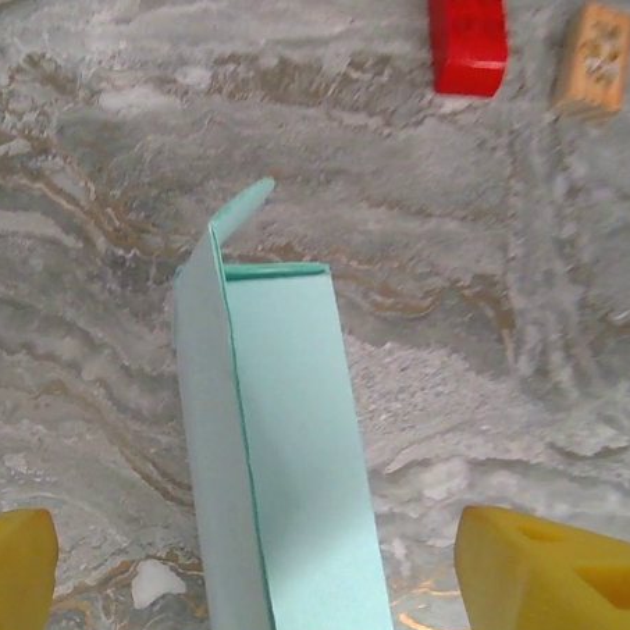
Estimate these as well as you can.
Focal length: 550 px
Prompt: If a tool must reach the tan wooden block located at (591,84) from the side not facing the red block located at (467,28), is that left or right, from the camera's view?
Response: Right.

Prompt: To grab the tan wooden block located at (591,84), should the gripper head left or right in the camera's view?
Response: Right.

